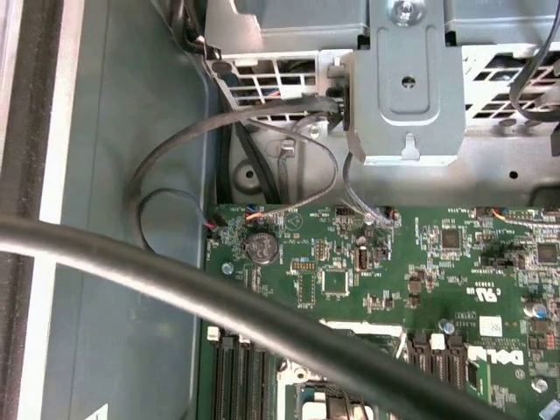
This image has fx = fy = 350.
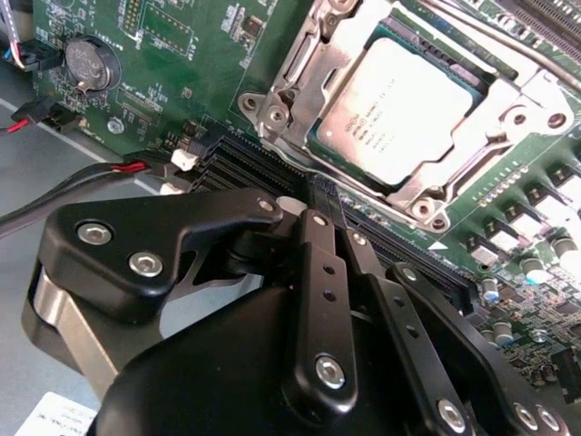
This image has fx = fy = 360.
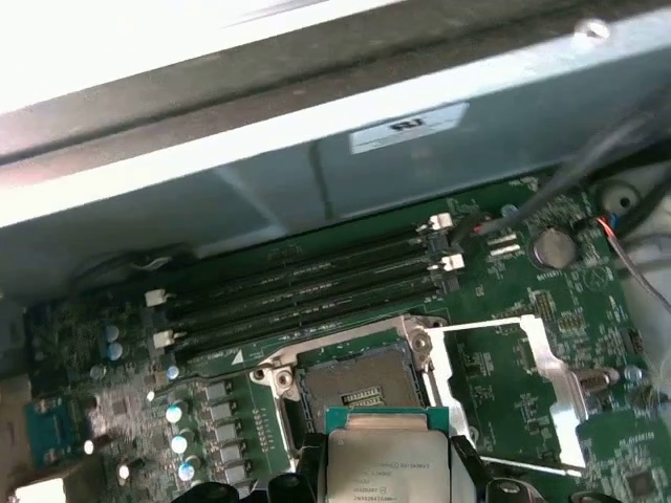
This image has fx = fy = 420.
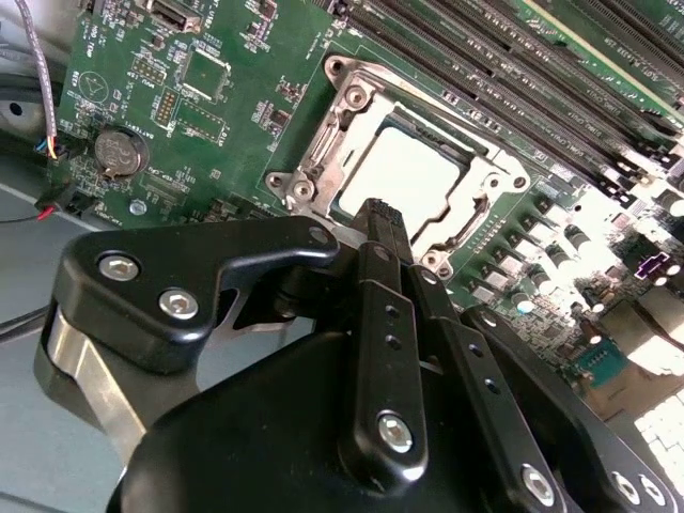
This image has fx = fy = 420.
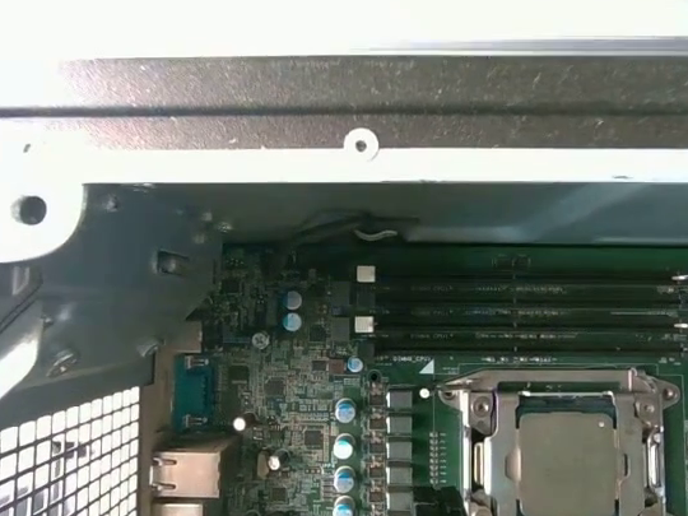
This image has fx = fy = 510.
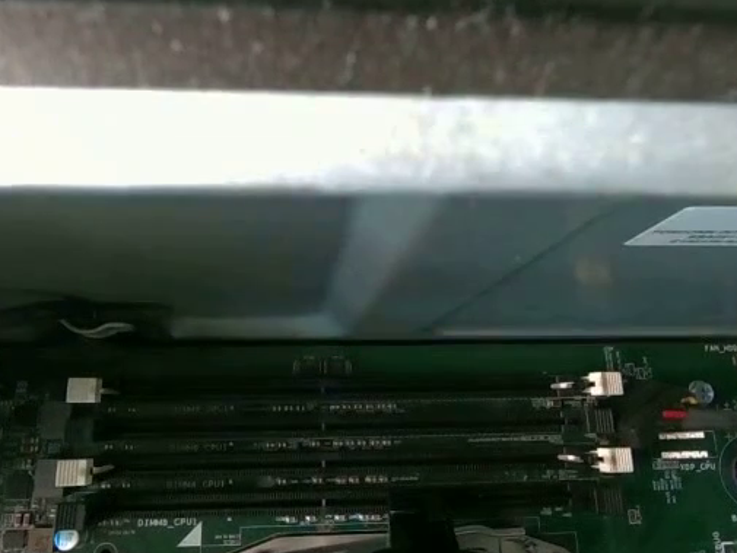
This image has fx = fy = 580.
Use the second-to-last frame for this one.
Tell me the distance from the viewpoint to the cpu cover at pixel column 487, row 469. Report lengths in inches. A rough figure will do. 8 inches.
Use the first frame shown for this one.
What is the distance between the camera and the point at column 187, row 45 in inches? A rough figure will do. 7 inches.
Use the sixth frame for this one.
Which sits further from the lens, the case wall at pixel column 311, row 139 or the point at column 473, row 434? The point at column 473, row 434.
